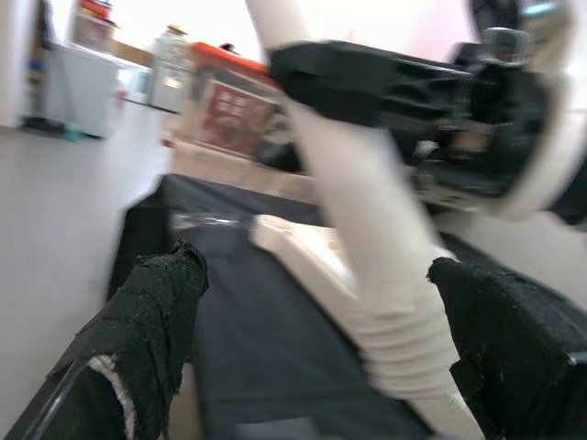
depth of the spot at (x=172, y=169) Maybe 1022 millimetres.
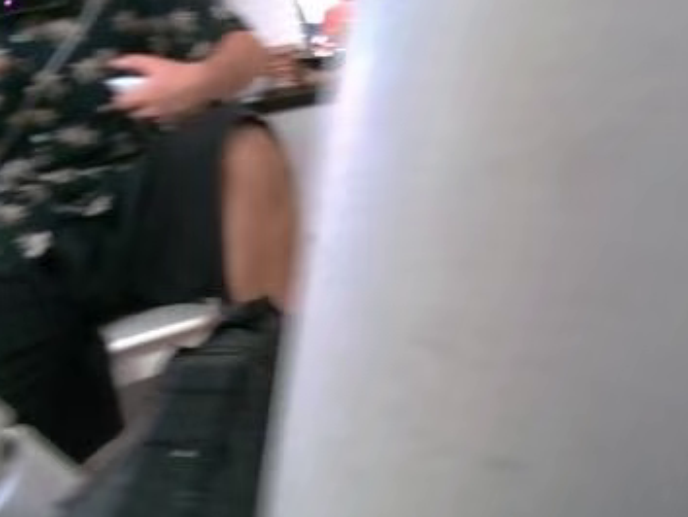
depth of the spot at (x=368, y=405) Maybe 61 millimetres.
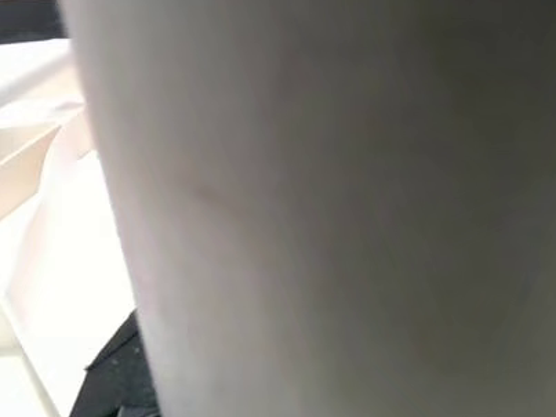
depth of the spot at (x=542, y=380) Maybe 59 millimetres.
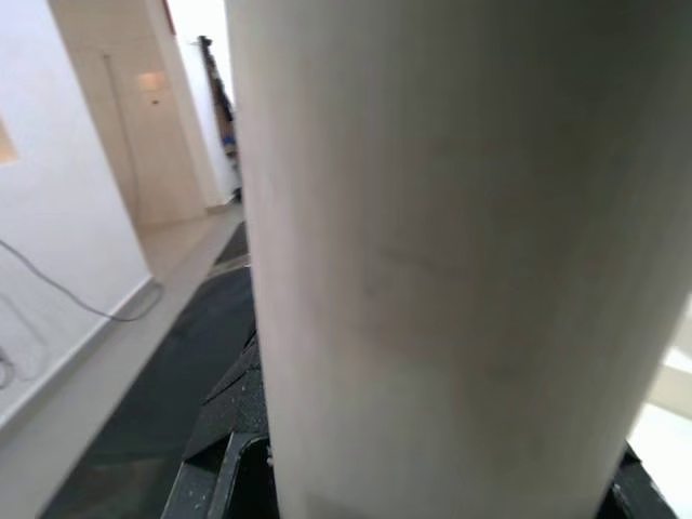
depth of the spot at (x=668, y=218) Maybe 44 millimetres.
